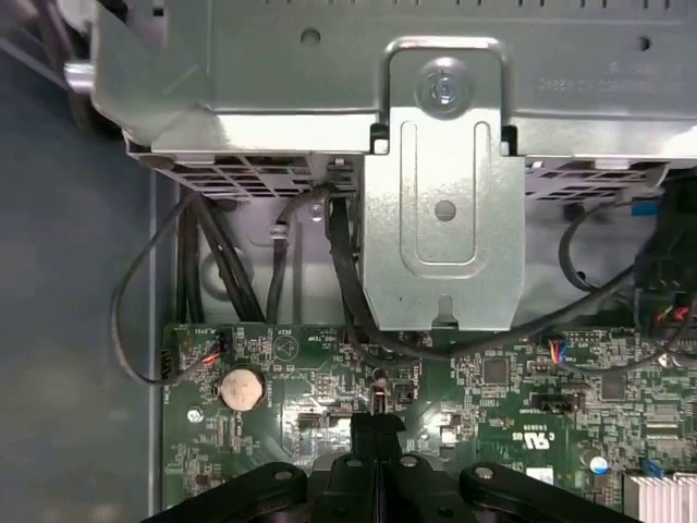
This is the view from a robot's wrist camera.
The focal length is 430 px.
- Based on this photo, what's the distance between the spot at pixel [184, 33] and the spot at pixel [567, 136]? (in centimeters) Reply in plain English.
- The distance is about 11.4cm.
- Need depth of the metal drive bracket from the camera. (in centimeters) Reply in plain English.
- Roughly 12.8cm from the viewpoint.
- Judge whether the spot at pixel [667, 160] lies more than 6.8cm away from the camera. Answer yes or no.
- Yes.
- Point to a coin battery.
- [241, 388]
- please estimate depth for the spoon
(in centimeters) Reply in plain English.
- This photo doesn't show any spoon.
